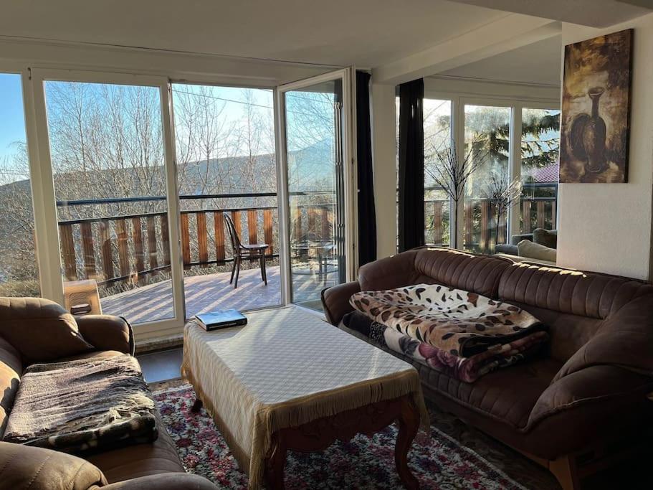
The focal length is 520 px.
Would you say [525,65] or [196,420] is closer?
[196,420]

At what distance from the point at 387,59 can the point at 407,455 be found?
339 centimetres

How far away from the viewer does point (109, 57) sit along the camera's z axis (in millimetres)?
3945

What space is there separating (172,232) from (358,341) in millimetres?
2322

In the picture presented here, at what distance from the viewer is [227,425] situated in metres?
2.28

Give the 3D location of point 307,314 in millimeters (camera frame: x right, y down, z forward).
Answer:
(-118, 425, 3176)

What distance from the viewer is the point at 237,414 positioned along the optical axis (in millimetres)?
2156

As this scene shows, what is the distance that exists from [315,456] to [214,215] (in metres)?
4.77

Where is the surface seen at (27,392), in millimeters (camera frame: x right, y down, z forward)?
(-1255, 620, 2182)

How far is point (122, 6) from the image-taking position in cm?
299

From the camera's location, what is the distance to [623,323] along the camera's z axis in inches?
91.5

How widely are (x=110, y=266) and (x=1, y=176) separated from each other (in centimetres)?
101

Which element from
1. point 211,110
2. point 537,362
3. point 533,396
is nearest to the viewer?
point 533,396

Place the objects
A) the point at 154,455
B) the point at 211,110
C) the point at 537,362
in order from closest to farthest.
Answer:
the point at 154,455
the point at 537,362
the point at 211,110

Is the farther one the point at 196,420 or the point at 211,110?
the point at 211,110

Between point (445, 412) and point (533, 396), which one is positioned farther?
point (445, 412)

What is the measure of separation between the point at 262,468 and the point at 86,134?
3139 mm

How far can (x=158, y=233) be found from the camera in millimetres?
4348

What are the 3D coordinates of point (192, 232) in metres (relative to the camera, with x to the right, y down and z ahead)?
(-1.75, -0.17, 6.79)

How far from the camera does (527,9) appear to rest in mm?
2547

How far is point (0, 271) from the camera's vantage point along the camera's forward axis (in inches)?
150

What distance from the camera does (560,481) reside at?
6.95ft

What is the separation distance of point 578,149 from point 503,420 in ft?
5.54
